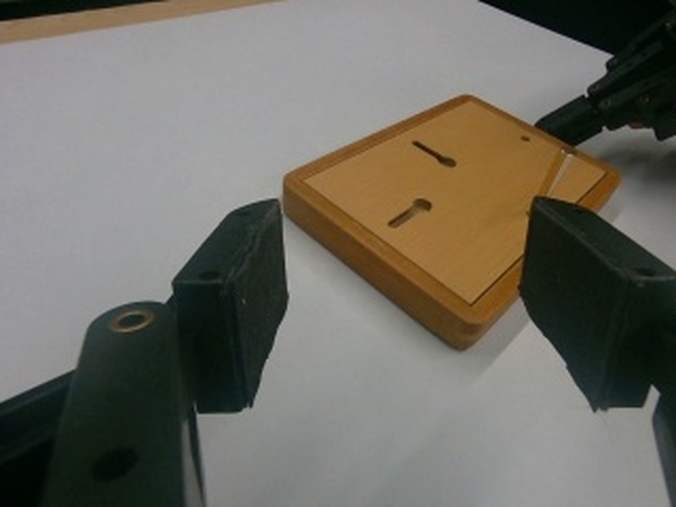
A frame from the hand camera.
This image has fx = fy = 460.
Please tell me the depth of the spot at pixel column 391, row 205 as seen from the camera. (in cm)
I'd estimate 21.6 cm.
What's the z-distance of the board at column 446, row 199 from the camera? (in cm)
About 22.4 cm from the camera.
